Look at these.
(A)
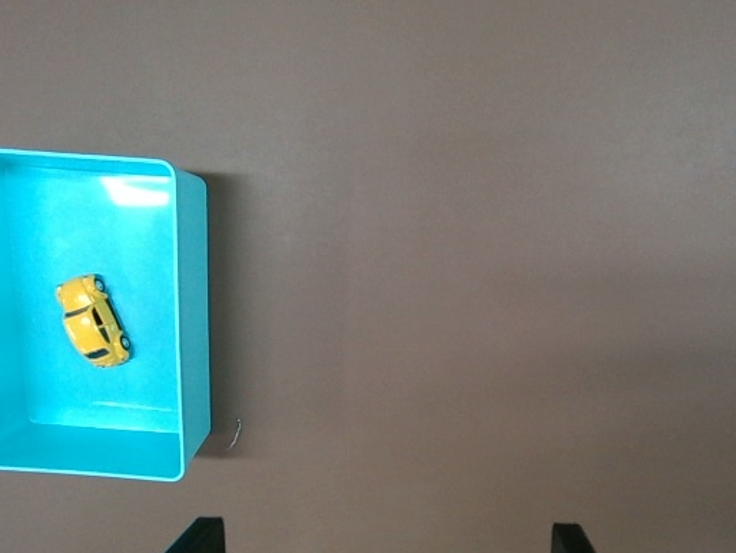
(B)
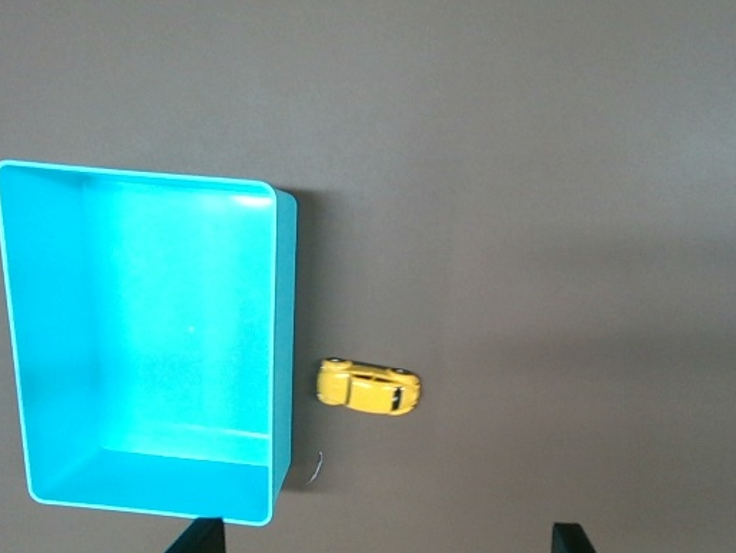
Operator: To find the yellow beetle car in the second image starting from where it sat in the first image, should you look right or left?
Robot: right
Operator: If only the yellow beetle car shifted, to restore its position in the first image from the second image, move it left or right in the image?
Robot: left
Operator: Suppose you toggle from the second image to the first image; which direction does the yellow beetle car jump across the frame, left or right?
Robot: left
